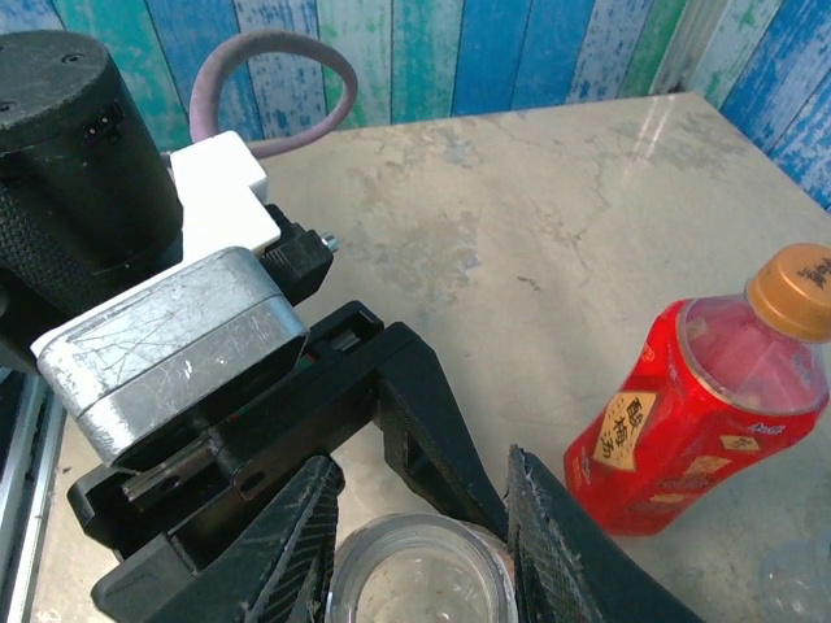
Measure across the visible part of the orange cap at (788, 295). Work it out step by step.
Physical span: about 2.9 cm
Edge pixels: (788, 247), (788, 334)
Span in the image = 334 - 247 = 87 px
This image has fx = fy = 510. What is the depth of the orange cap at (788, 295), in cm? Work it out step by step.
Depth = focal length * physical span / span in the image = 510 * 2.9 / 87 = 17.0 cm
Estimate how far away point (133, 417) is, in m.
0.083
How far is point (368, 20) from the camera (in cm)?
54.8
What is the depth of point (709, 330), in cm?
19.5
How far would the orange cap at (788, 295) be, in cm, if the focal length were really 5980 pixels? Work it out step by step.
Depth = focal length * physical span / span in the image = 5980 * 2.9 / 87 = 199.3 cm
